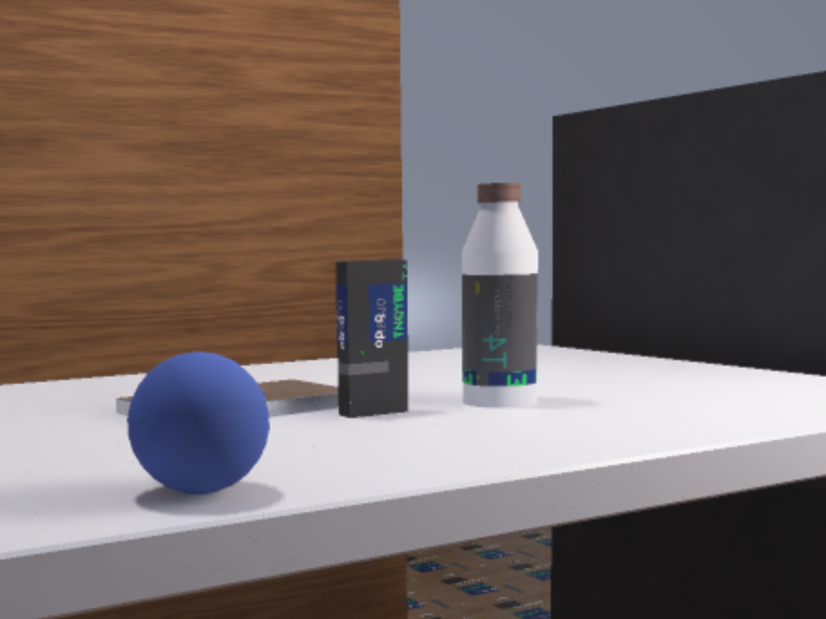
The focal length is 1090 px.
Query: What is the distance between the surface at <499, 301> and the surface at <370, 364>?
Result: About 10 centimeters
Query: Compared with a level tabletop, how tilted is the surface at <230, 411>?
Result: About 74 degrees
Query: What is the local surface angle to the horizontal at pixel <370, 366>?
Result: About 90 degrees
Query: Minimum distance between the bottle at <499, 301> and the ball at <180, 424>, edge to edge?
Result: About 26 centimeters
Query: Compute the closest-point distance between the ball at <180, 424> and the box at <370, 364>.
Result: About 19 centimeters
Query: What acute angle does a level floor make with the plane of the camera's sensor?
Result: About 86 degrees
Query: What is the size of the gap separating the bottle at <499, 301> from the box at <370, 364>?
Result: About 5 centimeters
